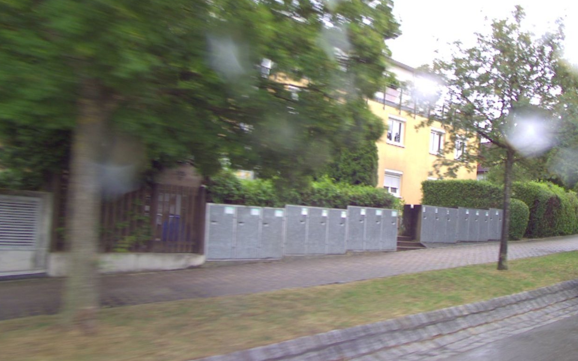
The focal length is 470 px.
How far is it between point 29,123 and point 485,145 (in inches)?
322

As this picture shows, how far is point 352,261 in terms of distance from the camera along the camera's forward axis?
11190mm

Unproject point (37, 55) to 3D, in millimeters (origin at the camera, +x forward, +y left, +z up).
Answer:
(3768, 1849, 884)

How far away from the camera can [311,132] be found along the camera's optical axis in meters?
5.23

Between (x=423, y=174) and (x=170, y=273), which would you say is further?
(x=423, y=174)

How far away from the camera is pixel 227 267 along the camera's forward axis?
10.2m

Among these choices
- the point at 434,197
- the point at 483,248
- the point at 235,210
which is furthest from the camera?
the point at 434,197

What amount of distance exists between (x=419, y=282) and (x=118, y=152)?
497 cm

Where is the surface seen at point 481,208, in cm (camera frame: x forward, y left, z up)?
(1694, -729, -100)

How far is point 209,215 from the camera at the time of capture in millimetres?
10513

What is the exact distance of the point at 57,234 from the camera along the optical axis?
8991 millimetres

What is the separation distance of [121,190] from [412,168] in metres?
17.9

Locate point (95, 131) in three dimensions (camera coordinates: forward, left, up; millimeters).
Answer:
(4594, 1774, 424)

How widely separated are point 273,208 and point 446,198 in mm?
11444

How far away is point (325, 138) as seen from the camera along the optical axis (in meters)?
5.89

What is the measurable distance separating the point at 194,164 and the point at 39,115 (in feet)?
6.67

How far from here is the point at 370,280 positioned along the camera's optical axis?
778 cm

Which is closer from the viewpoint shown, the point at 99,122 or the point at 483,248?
the point at 99,122

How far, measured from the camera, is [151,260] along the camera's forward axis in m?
9.76

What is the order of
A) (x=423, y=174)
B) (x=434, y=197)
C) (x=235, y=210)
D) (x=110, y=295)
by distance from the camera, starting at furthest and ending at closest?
(x=423, y=174) → (x=434, y=197) → (x=235, y=210) → (x=110, y=295)

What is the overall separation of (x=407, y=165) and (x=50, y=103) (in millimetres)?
21571

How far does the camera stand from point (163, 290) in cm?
769

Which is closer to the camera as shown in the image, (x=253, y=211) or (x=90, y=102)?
(x=90, y=102)
